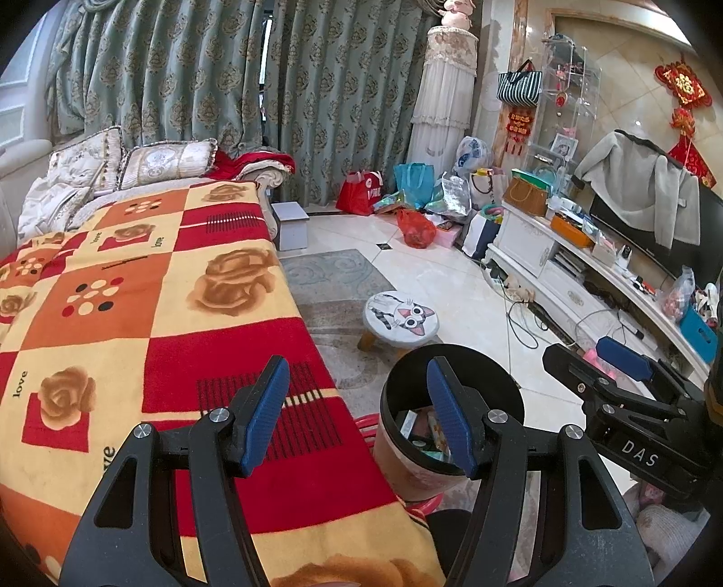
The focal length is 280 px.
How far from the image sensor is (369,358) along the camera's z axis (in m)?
0.992

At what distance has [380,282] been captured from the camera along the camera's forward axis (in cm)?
140.2

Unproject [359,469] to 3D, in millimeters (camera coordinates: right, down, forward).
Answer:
(1, 168, 231)

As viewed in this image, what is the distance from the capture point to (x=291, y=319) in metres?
0.391

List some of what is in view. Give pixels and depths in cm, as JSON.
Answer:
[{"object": "sofa blanket", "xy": [136, 316], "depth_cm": 33.4}]

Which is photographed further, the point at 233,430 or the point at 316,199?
the point at 316,199

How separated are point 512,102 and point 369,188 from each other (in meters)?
1.338

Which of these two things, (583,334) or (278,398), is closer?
(278,398)

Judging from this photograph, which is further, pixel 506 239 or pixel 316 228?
pixel 316 228

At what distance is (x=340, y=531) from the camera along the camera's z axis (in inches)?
6.95

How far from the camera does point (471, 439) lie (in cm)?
7.0

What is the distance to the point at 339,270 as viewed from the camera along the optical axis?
1449 mm

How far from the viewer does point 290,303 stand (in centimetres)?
42.2

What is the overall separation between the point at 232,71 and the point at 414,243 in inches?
68.66

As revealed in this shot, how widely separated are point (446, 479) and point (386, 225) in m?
1.947

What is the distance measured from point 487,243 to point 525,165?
25.19 inches

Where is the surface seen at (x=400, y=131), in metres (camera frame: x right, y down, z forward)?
(0.365, -1.421, 2.101)

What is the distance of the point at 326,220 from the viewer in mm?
1984
